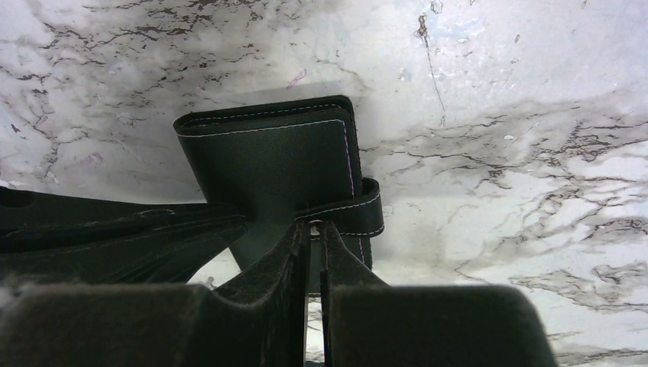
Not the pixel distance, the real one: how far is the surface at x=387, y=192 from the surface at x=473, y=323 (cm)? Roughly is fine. ~13 cm.
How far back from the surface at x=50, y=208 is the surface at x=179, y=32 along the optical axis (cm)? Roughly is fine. ~2 cm.
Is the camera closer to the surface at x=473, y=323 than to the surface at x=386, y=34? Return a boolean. True
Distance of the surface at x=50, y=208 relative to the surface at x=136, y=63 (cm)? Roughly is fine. ~7 cm.
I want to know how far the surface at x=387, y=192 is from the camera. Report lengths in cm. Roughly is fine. ~16 cm.
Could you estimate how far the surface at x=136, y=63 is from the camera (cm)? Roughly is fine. ~13 cm.
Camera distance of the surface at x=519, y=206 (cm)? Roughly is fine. ~16 cm.
